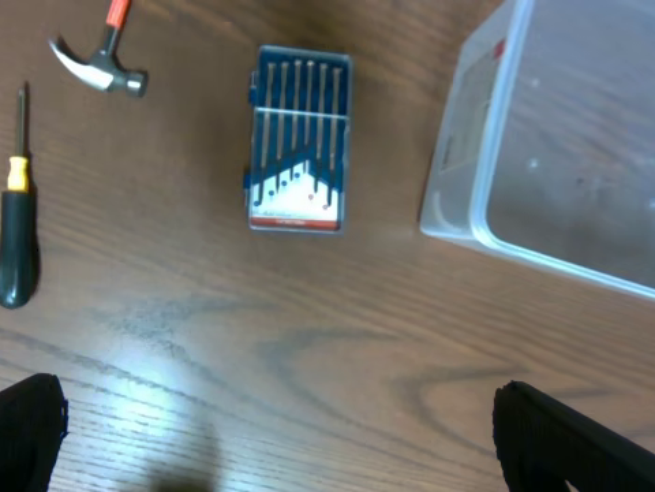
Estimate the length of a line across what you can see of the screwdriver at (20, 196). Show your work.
Actual size ≈ 15.1 cm
Edges: (13, 308), (28, 86)
Size in the image = sqrt((28 - 13)^2 + (308 - 86)^2) = 223 px
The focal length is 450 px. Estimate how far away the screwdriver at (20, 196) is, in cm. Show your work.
Distance from the camera = focal length * actual size / size in the image = 450 * 15.1 / 223 = 30.5 cm
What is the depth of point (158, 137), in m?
0.316
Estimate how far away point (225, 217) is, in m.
0.322
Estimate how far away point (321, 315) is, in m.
0.333
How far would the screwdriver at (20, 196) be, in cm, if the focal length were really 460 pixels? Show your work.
Distance from the camera = focal length * actual size / size in the image = 460 * 15.1 / 223 = 31.1 cm
